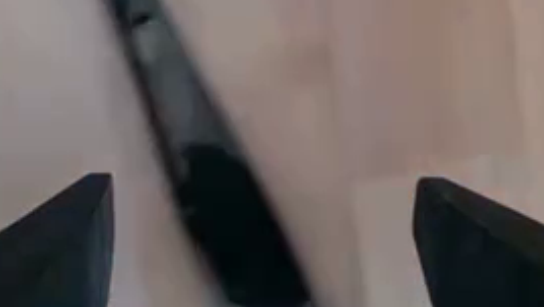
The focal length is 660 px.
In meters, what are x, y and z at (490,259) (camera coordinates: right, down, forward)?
(0.027, 0.013, 0.087)

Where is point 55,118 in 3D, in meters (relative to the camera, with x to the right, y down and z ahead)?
(-0.042, -0.007, 0.124)

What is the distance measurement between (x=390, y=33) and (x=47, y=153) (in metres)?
0.08

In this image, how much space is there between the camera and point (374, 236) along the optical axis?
14.9cm

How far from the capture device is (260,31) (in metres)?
0.14

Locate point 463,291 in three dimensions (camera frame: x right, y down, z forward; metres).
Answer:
(0.026, 0.019, 0.095)

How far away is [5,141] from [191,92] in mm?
38

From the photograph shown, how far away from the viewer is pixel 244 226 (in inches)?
5.46

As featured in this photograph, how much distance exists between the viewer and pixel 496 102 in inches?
6.22

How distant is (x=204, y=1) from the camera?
13.3 centimetres

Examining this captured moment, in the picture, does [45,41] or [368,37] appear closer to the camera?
[45,41]

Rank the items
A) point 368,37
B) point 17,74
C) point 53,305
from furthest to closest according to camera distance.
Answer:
1. point 368,37
2. point 17,74
3. point 53,305

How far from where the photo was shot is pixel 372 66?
0.15 meters

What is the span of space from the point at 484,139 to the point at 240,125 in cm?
5.9

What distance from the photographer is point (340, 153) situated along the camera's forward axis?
0.14 m

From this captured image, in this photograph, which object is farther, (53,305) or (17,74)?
(17,74)

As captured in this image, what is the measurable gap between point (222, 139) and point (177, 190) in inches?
0.54

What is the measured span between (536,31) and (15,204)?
124 millimetres

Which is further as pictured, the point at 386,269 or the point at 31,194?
the point at 386,269

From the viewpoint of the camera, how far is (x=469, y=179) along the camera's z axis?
0.514 feet

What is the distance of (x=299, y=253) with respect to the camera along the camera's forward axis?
0.14 meters

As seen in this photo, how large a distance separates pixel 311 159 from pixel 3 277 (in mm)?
84

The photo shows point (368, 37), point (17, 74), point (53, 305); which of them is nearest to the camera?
point (53, 305)
